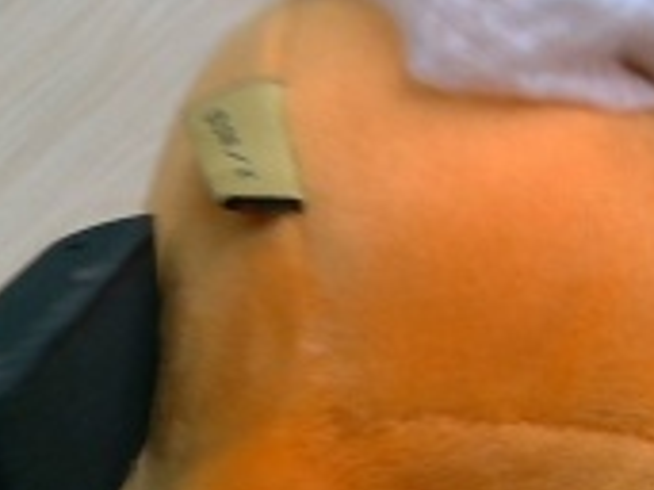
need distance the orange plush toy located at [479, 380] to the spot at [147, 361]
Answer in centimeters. 3.7
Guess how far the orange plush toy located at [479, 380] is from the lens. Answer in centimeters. 7.2
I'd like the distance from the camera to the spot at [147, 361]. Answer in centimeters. 9.0
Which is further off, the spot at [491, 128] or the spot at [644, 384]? spot at [491, 128]
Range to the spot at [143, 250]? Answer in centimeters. 9.0
